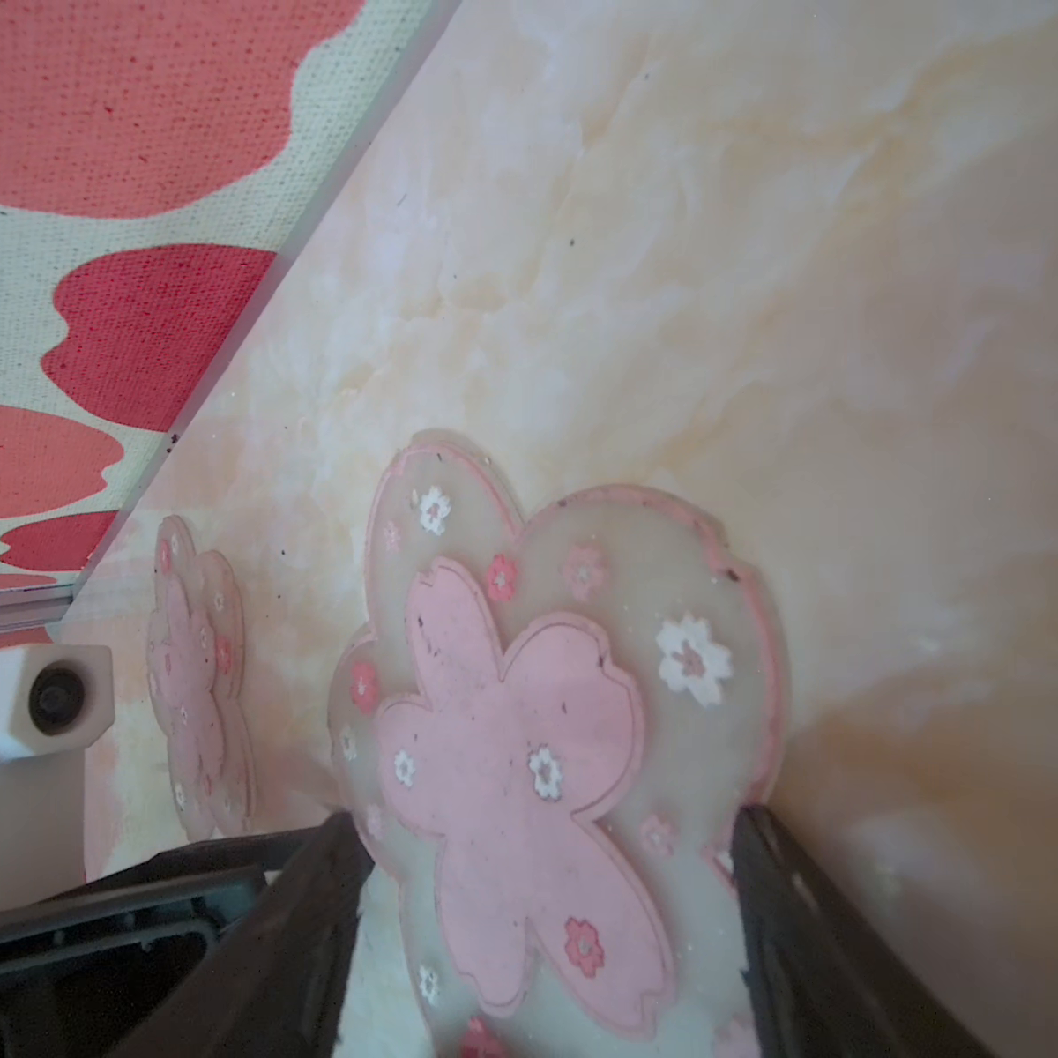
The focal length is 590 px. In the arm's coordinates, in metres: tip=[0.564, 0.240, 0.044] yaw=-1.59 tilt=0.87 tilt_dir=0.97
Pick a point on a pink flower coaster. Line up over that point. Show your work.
Pink flower coaster: at (193, 622)
Spot straight below the gripper: (632, 785)
Offset right in the image ~ -0.253 m
Offset up in the image ~ -0.009 m (as if seen from straight overhead; perspective puts the point's pixel above the landing spot)
Image right, in the arm's axes = (cos(yaw), sin(yaw)) = (cos(-1.59), sin(-1.59)) = (-0.019, -1.000)
Image up, in the arm's axes = (-sin(yaw), cos(yaw)) = (1.000, -0.019)
Move = offset right * image right + offset up * image up = -0.253 * (-0.019, -1.000) + (-0.009) * (1.000, -0.019) = (-0.004, 0.253) m
Goal = tip + move = (0.564, 0.240) + (-0.004, 0.253) = (0.560, 0.493) m
Distance to move = sqrt((-0.004)**2 + 0.253**2) = 0.253 m
Lined up before moving (within 0.02 m)? 0.253 >= 0.02, so no
